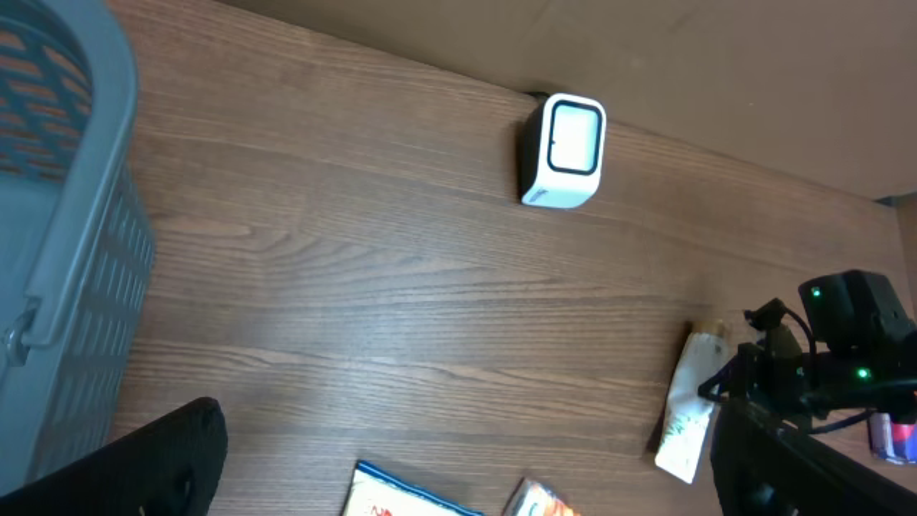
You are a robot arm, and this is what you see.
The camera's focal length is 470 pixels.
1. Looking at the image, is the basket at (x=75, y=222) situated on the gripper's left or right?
left
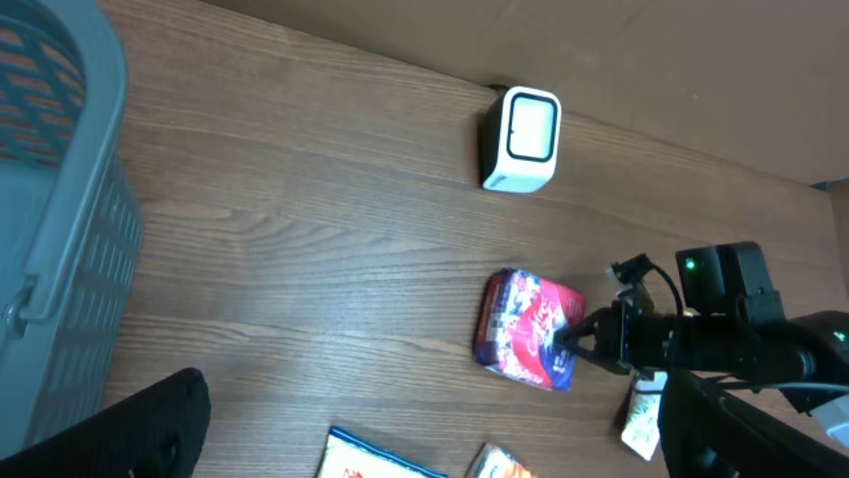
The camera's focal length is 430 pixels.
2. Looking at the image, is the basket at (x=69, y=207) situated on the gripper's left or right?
left
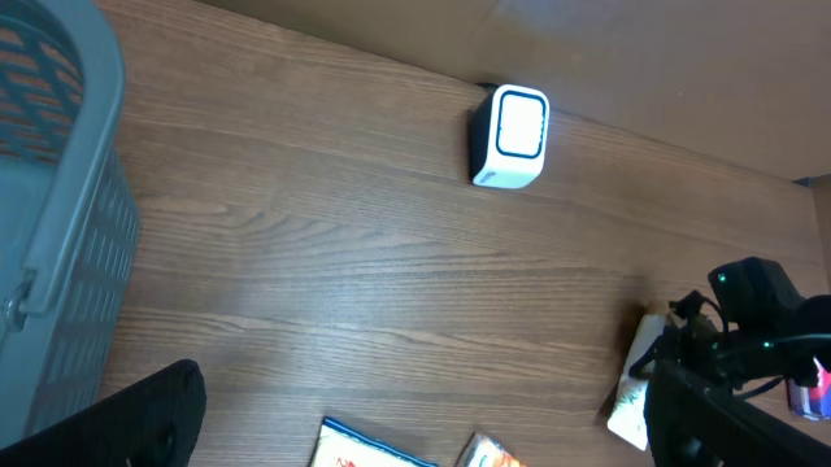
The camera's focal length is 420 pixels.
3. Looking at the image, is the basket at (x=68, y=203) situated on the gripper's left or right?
left
